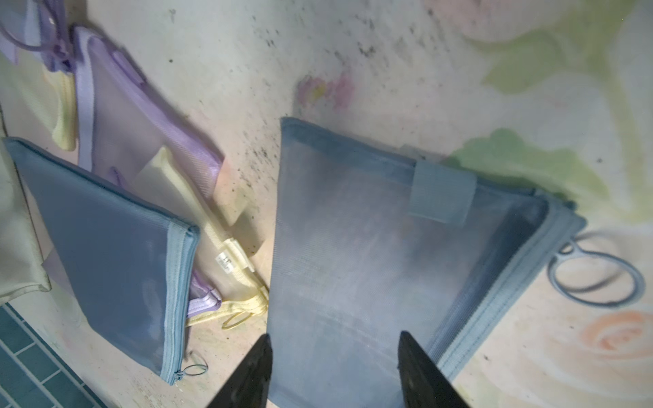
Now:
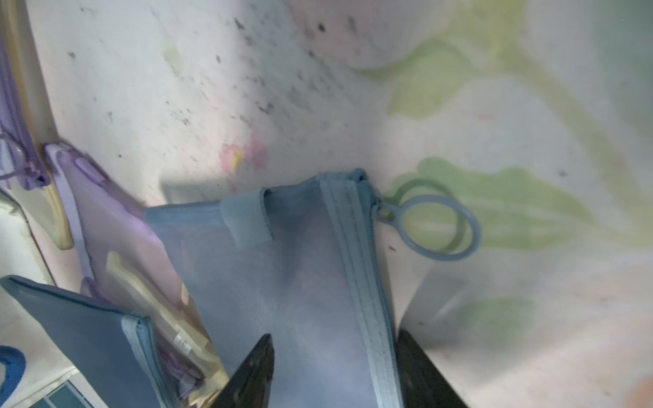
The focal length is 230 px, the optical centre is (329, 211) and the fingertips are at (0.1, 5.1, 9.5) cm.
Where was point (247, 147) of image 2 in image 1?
[333, 83]
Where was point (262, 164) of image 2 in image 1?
[343, 104]
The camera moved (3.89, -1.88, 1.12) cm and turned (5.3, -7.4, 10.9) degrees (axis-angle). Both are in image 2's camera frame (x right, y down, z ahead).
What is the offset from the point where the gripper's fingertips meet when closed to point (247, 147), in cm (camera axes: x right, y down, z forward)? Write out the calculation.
Same point in image 1: (333, 83)
Lens distortion: small
With the camera's turn undone = (333, 83) rotated by (-5.3, 7.4, -10.9) degrees = (340, 108)
Disparity in x = 340 - 247 = 93 px
Pixels from centre = 340 - 329 = 11 px
Depth = (focal length * move right - pixels from centre * move ahead) / disparity = (230 * 3.89 - 11 * 1.12) / 93 = (894.7 - 12.32) / 93 = 882.38 / 93 = 9.5 cm
Right of the camera = (x - centre x) * depth / focal length = (247 - 329) * 9.5 / 230 = -3.4 cm
Down from the camera = (y - centre y) * depth / focal length = (147 - 211) * 9.5 / 230 = -2.6 cm
From the fingertips = (right, down, depth) - fingertips = (-3.4, -2.6, 9.5) - (0.1, 5.1, 9.5) = (-3.5, -7.7, 0.0) cm
If I closed now, would that point be between the fingertips? no
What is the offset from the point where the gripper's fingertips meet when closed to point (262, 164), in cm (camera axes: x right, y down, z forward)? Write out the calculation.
Same point in image 1: (343, 104)
Lens distortion: small
With the camera's turn undone = (343, 104) rotated by (-5.3, 7.4, -10.9) degrees = (354, 124)
Disparity in x = 354 - 262 = 92 px
Pixels from centre = 354 - 329 = 25 px
Depth = (focal length * move right - pixels from centre * move ahead) / disparity = (230 * 3.89 - 25 * 1.12) / 92 = (894.7 - 28) / 92 = 866.7 / 92 = 9.4 cm
Right of the camera = (x - centre x) * depth / focal length = (262 - 329) * 9.4 / 230 = -2.7 cm
Down from the camera = (y - centre y) * depth / focal length = (164 - 211) * 9.4 / 230 = -1.9 cm
From the fingertips = (right, down, depth) - fingertips = (-2.7, -1.9, 9.4) - (0.1, 5.1, 9.5) = (-2.8, -7.0, -0.1) cm
If I closed now, would that point be between the fingertips? no
